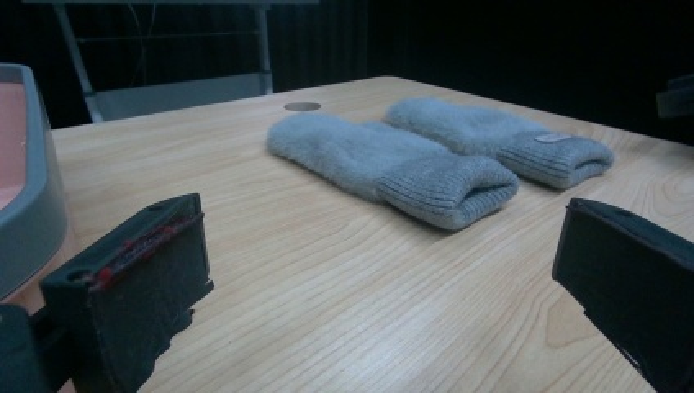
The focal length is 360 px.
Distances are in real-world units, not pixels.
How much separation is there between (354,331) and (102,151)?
31.8 cm

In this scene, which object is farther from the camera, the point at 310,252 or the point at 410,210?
the point at 410,210

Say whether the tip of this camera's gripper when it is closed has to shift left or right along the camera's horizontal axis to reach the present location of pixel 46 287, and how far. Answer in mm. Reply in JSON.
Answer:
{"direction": "left", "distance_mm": 53}

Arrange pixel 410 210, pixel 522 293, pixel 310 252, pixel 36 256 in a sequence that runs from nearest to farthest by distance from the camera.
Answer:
pixel 36 256, pixel 522 293, pixel 310 252, pixel 410 210

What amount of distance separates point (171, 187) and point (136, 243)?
0.24 meters

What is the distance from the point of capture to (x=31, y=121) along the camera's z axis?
0.13 metres

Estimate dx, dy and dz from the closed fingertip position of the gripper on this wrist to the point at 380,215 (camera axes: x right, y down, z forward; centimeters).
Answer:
(1.4, 0.5, 13.6)

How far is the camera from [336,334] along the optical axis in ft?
0.53

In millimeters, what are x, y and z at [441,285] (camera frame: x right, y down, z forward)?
(50, 47, 189)

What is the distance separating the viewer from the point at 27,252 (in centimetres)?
8.0

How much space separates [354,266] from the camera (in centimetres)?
20.2

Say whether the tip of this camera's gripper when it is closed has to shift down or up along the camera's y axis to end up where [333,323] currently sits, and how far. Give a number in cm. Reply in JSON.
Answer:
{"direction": "down", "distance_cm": 5.2}

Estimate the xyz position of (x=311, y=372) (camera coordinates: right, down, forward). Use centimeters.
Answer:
(-1.4, 7.2, 14.4)

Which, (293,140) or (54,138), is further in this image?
(54,138)

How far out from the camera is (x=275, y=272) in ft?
0.65

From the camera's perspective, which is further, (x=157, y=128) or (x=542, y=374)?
(x=157, y=128)

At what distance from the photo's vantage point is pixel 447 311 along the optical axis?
0.569 feet

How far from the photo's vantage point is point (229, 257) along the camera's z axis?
206mm

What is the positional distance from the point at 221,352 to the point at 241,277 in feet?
0.15

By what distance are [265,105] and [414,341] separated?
410 mm

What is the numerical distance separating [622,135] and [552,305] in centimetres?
34.1

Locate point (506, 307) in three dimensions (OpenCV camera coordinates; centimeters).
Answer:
(8.0, 5.5, 17.7)

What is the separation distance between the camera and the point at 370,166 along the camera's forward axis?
267 millimetres

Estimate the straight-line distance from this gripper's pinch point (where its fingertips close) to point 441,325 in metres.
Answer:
0.08

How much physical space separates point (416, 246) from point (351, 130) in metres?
0.14

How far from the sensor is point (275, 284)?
18.8cm

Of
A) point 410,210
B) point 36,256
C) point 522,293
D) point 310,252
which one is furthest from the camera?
point 410,210
